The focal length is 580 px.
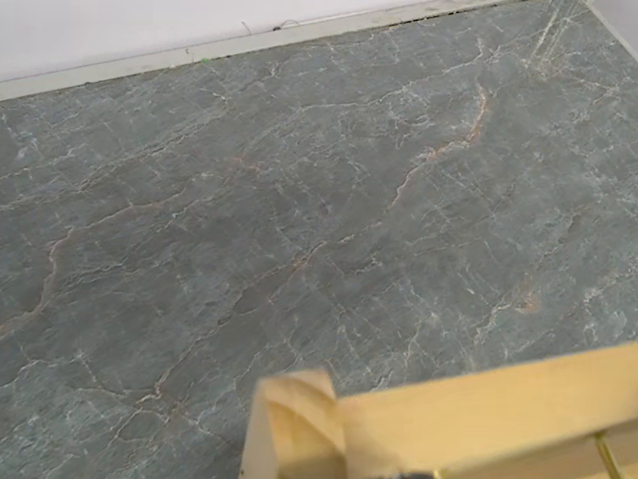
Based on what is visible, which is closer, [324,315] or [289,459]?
[289,459]

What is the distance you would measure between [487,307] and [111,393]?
26.5 centimetres

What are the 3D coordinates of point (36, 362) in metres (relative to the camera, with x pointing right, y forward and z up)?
(-0.169, 0.388, -0.068)

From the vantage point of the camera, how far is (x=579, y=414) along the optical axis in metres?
0.122

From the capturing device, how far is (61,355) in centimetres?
39.2

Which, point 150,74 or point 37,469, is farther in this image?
point 150,74

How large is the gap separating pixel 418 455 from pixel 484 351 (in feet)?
1.100

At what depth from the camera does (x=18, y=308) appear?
0.403m

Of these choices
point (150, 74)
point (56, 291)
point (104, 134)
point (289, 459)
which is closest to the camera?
point (289, 459)

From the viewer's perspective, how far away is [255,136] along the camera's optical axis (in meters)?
0.495

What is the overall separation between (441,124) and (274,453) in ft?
1.526

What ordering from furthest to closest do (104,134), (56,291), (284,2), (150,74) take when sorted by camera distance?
1. (284,2)
2. (150,74)
3. (104,134)
4. (56,291)

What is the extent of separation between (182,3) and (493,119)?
30.4 centimetres

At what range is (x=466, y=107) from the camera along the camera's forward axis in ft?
1.802

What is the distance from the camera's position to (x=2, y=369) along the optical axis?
0.384 metres

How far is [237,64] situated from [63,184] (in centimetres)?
17.7

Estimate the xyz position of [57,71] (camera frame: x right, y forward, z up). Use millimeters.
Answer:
(-219, 517, 136)

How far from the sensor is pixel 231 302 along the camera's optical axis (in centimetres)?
42.2

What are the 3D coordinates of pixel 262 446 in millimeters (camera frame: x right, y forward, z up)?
(-10, 116, -36)

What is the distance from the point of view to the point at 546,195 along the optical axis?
1.672ft

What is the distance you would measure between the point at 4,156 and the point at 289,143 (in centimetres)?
21.0

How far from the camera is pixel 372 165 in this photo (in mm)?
498

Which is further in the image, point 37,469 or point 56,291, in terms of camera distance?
point 56,291
